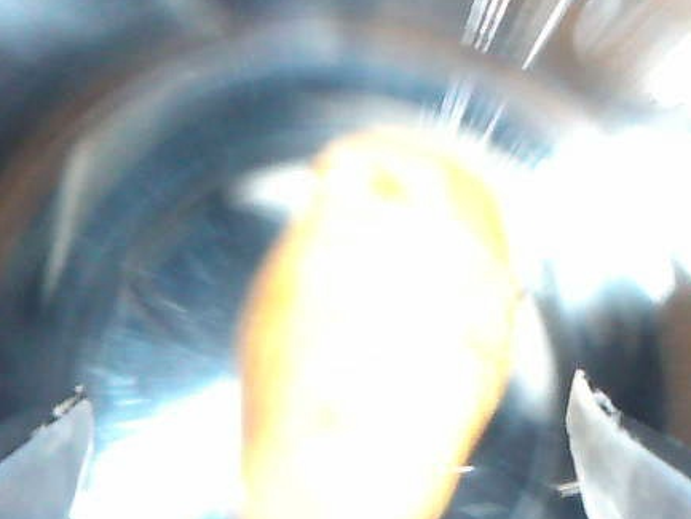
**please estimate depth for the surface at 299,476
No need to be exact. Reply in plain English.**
The camera is 0.14 m from the surface at 299,476.

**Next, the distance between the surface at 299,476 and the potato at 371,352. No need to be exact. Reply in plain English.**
approx 0.03 m

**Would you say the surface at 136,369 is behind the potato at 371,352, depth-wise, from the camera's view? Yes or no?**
yes

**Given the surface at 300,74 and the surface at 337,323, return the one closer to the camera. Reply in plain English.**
The closer one is the surface at 337,323.

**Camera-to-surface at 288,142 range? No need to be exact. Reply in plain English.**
That's 0.20 m.

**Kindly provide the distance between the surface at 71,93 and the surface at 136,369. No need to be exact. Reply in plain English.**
Around 0.08 m, point to point.

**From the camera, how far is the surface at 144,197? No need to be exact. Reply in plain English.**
Around 0.20 m.

